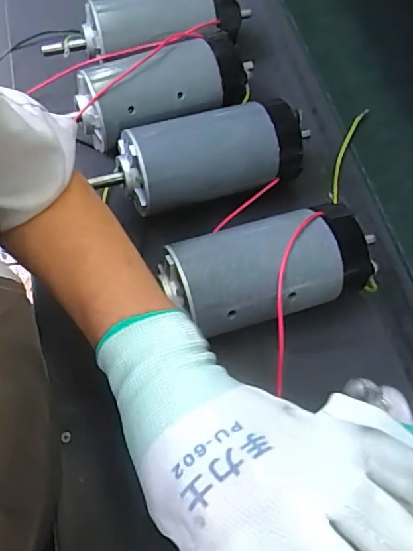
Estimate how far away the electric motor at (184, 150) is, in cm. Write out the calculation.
Endpoints: (91, 184), (303, 130)
Real span ≈ 20.0 cm
Apparent span = sqrt((303 - 91)^2 + (184 - 130)^2) = 219 px
Focal length ≈ 490 px
Depth = focal length * real span / apparent span = 490 * 20.0 / 219 = 44.7 cm
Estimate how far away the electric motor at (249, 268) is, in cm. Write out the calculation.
Endpoints: (168, 297), (365, 237)
Real span ≈ 17.0 cm
Apparent span = sqrt((365 - 168)^2 + (297 - 237)^2) = 206 px
Depth = focal length * real span / apparent span = 490 * 17.0 / 206 = 40.4 cm
